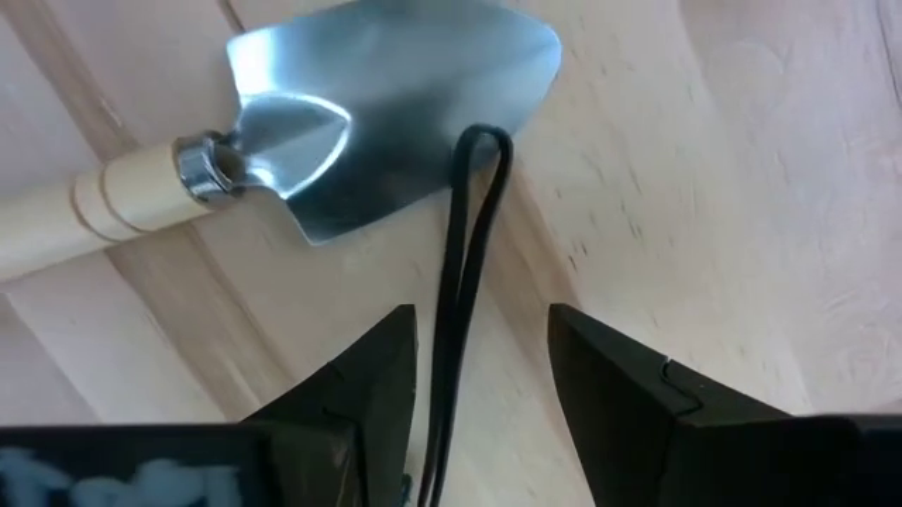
If this photo were printed on clear film and viewed from the back, would the wooden handle be on the right or left of the silver-bladed trowel?

right

If the wrist camera were rolled a half turn about its viewing axis before the shot, which side of the wooden handle would the silver-bladed trowel appear on, right or left?

left

In top-left-origin pixel coordinates, is the y of the wooden handle minus the y of the silver-bladed trowel positive or negative?

positive

If you slide a card upward over the picture from the bottom, which of the silver-bladed trowel or the wooden handle disappears later?

the silver-bladed trowel

